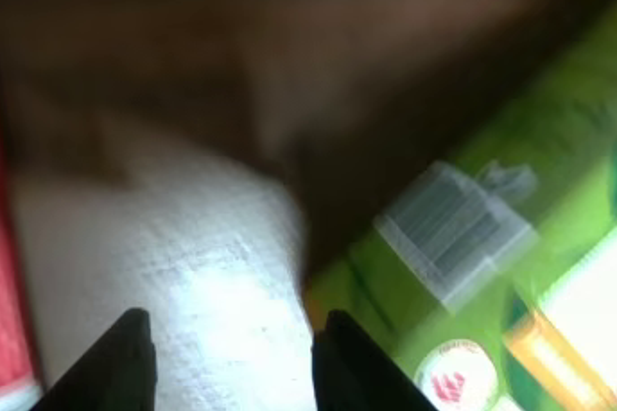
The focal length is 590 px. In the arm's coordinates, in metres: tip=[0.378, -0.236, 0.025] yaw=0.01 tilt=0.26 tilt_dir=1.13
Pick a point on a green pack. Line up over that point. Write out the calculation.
Green pack: pixel (567, 280)
Spot straight below the gripper: (208, 256)
Offset right in the image ≈ 0.056 m
Offset up in the image ≈ 0.010 m, after correcting for the viewing angle (in raw pixels, the point is below the landing spot)
Image right, in the arm's axes = (cos(yaw), sin(yaw)) = (cos(0.01), sin(0.01)) = (1.000, 0.010)
Image up, in the arm's axes = (-sin(yaw), cos(yaw)) = (-0.010, 1.000)
Move = offset right × image right + offset up × image up = 0.056 × (1.000, 0.010) + 0.010 × (-0.010, 1.000) = (0.056, 0.011) m
New position = tip + move = (0.378, -0.236) + (0.056, 0.011) = (0.434, -0.225) m
Length of the move = √(0.056² + 0.011²) = 0.057 m
Lined up to begin with (within 0.02 m)? 0.057 ≥ 0.02, so no
